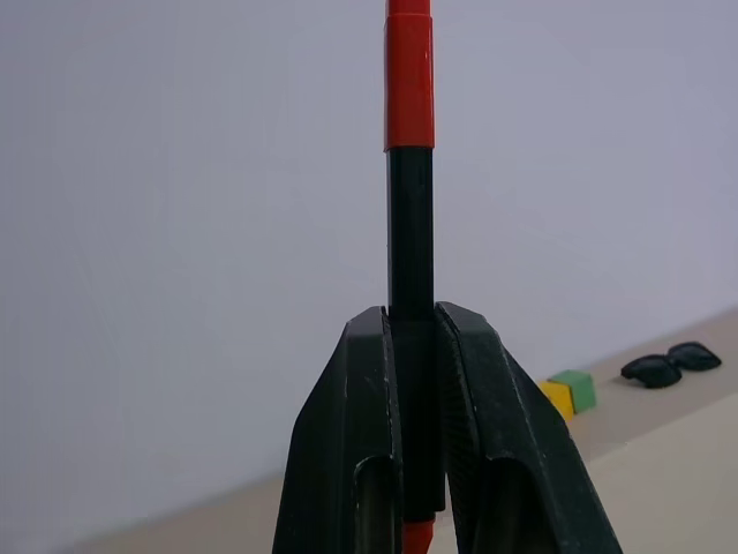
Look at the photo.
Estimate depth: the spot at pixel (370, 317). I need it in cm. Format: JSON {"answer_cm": 9.0}
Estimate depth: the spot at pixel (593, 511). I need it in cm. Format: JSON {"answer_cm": 5.6}
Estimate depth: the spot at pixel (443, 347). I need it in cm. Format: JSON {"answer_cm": 8.5}
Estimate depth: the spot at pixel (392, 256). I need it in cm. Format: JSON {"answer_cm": 9.8}
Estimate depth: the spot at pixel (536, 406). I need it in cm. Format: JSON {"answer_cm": 6.7}
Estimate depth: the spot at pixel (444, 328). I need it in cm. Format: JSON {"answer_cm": 8.5}
